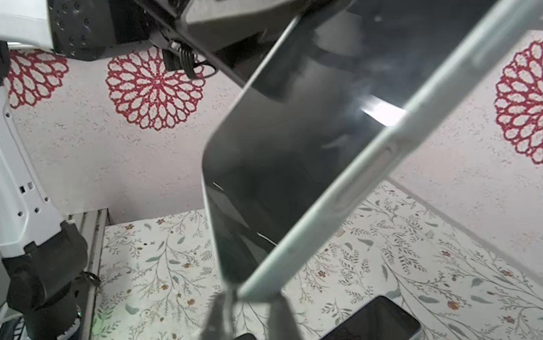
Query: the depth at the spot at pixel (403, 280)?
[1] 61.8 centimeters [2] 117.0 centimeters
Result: 1
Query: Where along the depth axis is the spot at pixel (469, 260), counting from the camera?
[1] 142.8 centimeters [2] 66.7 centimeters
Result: 2
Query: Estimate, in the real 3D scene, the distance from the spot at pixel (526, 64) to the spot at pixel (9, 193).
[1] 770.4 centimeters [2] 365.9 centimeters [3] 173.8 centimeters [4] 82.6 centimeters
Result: 4
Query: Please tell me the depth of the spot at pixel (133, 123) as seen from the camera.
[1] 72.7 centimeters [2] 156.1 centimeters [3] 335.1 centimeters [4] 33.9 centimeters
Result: 1
